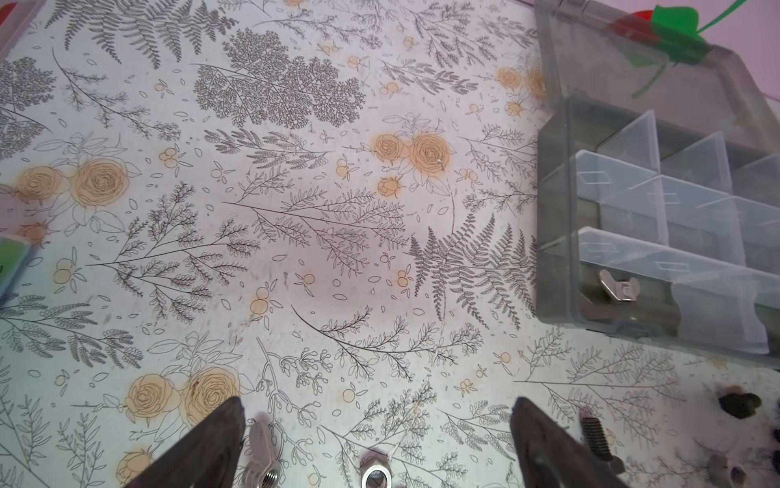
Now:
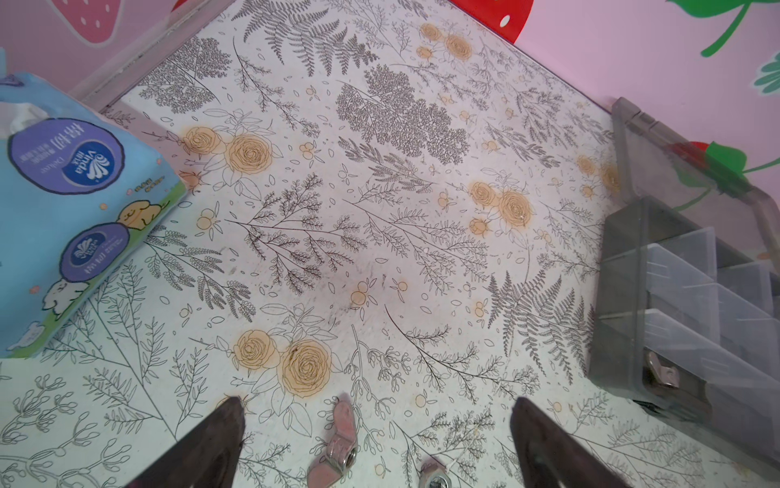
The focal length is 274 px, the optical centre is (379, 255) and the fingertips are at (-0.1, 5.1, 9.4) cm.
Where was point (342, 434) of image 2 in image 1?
[256, 459]
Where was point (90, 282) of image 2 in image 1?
out of view
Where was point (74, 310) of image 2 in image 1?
out of view
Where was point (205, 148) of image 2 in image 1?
[45, 190]
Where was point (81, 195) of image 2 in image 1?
out of view
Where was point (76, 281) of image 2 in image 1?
out of view
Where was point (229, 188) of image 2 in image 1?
[84, 229]
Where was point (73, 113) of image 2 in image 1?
out of view
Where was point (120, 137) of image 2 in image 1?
out of view
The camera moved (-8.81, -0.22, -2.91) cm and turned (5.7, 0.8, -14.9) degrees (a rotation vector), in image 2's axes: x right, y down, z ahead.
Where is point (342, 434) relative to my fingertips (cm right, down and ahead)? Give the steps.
Same point in image 1: (256, 459)
Lens distortion: small
Without the rotation = (256, 459) rotated by (-5.7, -0.8, 14.9) degrees = (185, 462)
Shift in x = 185 − 342 = -157 px
Pixels from centre = 185 − 379 = -194 px
Depth = (focal length × move right − pixels from centre × move ahead) / shift = (274 × (-8.81) − (-194) × (-2.91)) / (-157) = (-2413.94 − 564.54) / (-157) = -2978.48 / (-157) = 19.0 cm
Right of the camera ≈ -2.5 cm
Down from the camera ≈ 11.6 cm
From the fingertips = (right, down, depth) − fingertips = (-2.5, 11.6, 19.0) − (-0.1, 5.1, 9.4) = (-2.4, 6.5, 9.6) cm
Between the fingers? no
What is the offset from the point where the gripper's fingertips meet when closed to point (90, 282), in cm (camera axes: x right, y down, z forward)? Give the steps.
Same point in image 1: out of view, so can't triangulate
Depth ≈ 18.1 cm
Right of the camera ≈ -19.1 cm
Down from the camera ≈ 1.6 cm
From the fingertips = (right, down, depth) − fingertips = (-19.1, 1.6, 18.1) − (-0.1, 5.1, 9.4) = (-19.0, -3.5, 8.7) cm
Between the fingers? no
